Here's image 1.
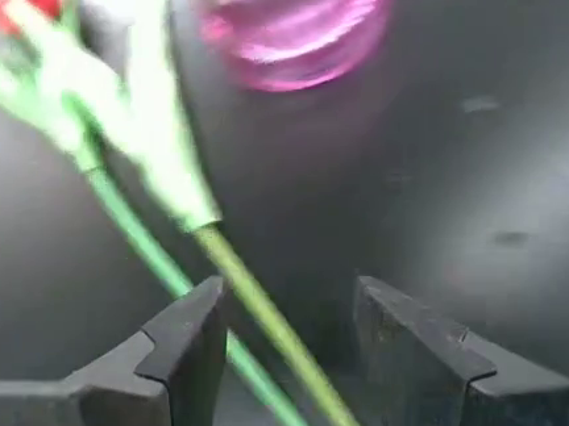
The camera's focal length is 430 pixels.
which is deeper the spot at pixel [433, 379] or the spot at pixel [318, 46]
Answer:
spot at pixel [318, 46]
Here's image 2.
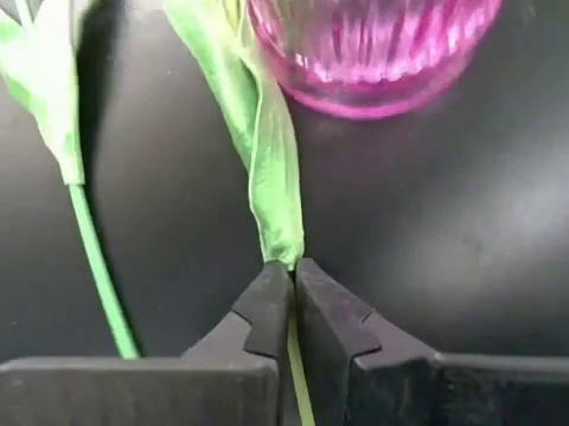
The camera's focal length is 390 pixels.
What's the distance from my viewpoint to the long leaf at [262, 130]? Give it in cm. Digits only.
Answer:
10.2
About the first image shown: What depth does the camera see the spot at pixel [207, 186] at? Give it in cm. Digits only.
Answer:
15.4
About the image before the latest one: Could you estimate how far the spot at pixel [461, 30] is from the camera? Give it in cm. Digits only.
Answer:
14.9
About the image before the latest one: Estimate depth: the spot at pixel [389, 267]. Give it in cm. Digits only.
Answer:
13.9
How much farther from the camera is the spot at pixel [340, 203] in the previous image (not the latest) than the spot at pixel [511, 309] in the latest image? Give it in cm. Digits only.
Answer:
5.3
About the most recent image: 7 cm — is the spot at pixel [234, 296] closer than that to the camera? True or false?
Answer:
false
